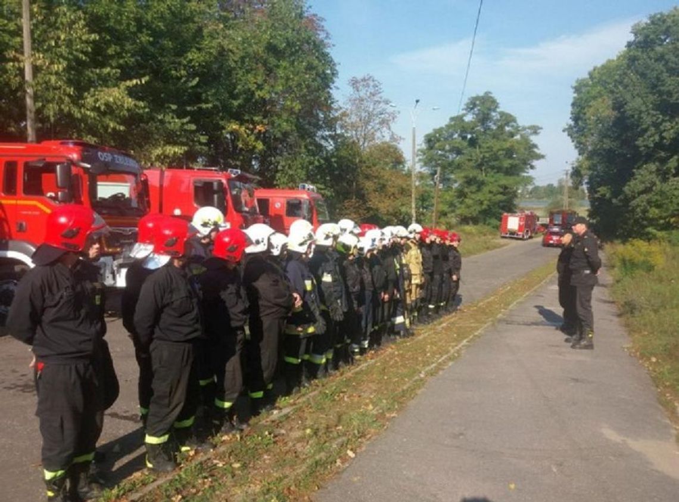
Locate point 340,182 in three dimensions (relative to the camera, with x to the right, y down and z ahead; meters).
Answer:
(0.05, -4.03, 35.75)

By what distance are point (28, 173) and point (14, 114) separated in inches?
253

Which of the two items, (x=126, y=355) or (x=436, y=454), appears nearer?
(x=436, y=454)

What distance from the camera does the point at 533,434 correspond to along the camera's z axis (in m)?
5.75

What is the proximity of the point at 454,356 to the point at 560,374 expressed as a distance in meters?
1.55

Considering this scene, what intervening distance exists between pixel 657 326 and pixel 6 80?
1451cm

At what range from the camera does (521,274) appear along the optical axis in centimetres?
2591

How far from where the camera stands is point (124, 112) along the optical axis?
51.7 feet

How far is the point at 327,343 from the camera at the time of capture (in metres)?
7.52

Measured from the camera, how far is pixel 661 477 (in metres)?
4.84

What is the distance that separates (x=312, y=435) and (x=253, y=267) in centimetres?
177

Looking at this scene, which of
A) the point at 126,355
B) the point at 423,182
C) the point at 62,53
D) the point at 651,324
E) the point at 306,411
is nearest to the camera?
the point at 306,411

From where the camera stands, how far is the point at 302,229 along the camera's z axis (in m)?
7.04

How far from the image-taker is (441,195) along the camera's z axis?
215 feet

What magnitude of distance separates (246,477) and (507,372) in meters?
4.65

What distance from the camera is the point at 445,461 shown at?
503cm

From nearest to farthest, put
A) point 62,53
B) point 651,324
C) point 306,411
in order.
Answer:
point 306,411 < point 651,324 < point 62,53

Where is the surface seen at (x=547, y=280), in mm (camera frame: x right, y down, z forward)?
(7652, 1087, 22281)

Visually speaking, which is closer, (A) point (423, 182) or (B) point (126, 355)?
(B) point (126, 355)

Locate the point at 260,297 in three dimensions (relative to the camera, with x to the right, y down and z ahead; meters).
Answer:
(-0.79, 0.46, 6.03)

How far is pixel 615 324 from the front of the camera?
13031mm

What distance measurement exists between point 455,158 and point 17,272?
6242 centimetres

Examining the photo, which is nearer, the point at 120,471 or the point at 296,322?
the point at 120,471
